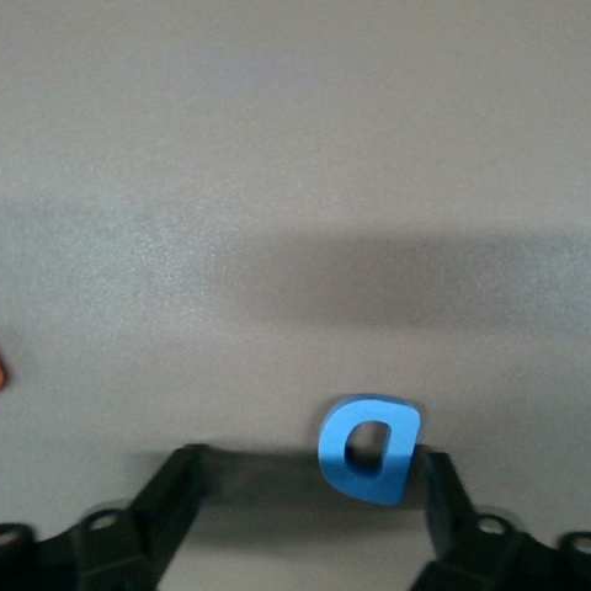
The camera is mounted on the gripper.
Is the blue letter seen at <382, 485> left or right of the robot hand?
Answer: right
